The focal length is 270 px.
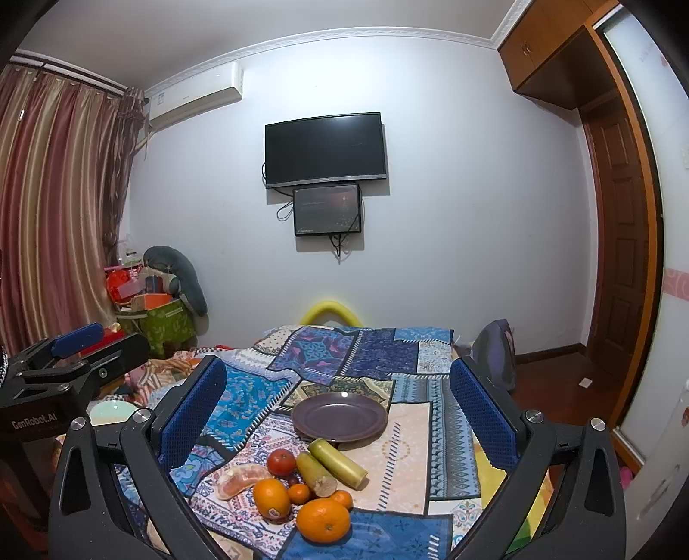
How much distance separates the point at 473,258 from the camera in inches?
59.33

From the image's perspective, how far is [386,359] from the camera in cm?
74.8

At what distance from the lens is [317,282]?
164.3 centimetres

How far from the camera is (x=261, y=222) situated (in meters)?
1.615

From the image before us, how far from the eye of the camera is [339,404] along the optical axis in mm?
557

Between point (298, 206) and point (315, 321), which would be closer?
point (298, 206)

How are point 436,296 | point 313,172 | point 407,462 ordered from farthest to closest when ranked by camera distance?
point 436,296, point 313,172, point 407,462

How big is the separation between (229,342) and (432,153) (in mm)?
1872

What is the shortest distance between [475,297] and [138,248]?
2558 millimetres

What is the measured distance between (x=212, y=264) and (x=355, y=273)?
3.196ft

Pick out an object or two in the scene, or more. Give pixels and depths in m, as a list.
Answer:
- empty purple plate [339,417]: 0.514 m
- red tomato [281,462]: 0.345 m
- patchwork cloth [366,344]: 0.839 m
- peeled pomelo segment [241,477]: 0.319 m

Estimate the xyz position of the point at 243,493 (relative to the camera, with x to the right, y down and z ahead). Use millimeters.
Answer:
(-142, 319, 296)

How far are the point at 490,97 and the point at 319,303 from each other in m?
1.889

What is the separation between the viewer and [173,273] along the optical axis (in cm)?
155.4

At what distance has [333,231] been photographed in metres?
1.496

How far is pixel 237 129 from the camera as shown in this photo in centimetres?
151.9

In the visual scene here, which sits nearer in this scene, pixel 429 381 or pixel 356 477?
pixel 356 477

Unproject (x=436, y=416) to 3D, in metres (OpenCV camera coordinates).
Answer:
(0.207, 0.271, 0.476)
